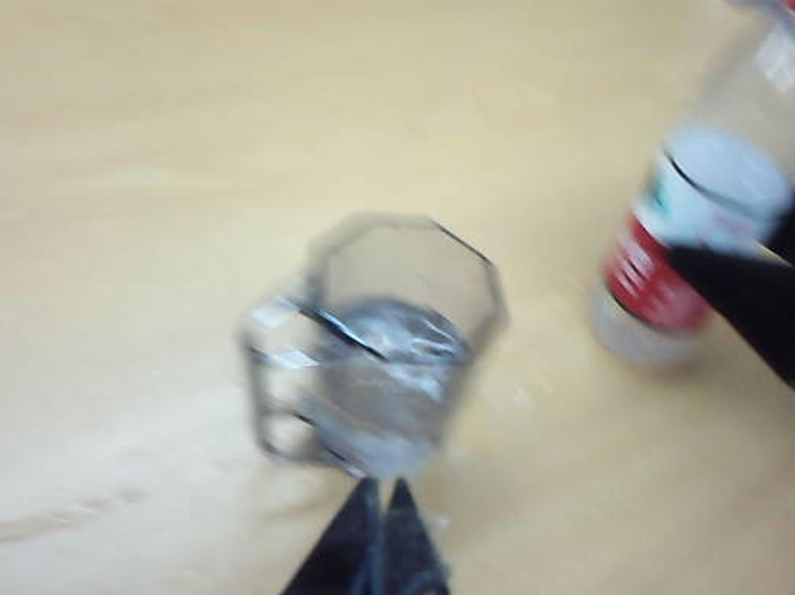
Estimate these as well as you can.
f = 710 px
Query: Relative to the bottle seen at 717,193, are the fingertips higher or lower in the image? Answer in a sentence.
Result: In the image, the fingertips appear lower than the bottle seen at 717,193.
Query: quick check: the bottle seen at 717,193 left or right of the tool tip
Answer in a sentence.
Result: With respect to the fingers, the bottle seen at 717,193 is located on the right.
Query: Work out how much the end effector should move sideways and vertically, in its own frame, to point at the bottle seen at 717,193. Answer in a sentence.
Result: The sideways and vertical offset from the gripper's axis to the bottle seen at 717,193 is 0.136 m to the right and 0.076 m down.
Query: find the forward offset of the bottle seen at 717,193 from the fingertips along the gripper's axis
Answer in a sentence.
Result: Counting only the direction the gripper points, the bottle seen at 717,193 is ahead of the jaw tips by 0.247 m.
